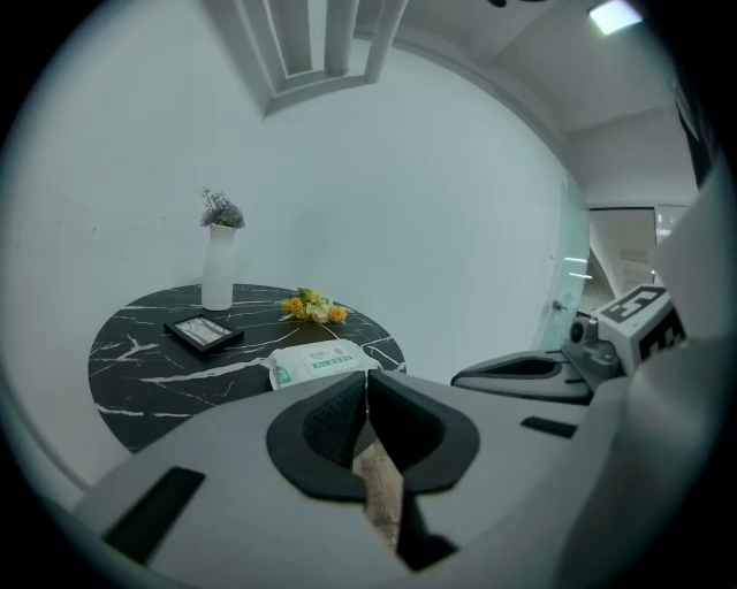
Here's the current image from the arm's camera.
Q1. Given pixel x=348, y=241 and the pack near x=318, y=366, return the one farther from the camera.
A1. pixel x=348, y=241

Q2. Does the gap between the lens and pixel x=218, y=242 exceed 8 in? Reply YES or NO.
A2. YES

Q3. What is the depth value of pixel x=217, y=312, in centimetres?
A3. ~39.9 cm

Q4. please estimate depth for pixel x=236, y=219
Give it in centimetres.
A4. ~38.8 cm

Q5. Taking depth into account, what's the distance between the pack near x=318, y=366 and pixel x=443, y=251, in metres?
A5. ~0.892 m

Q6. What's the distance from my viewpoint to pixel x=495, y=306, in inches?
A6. ~41.4 in

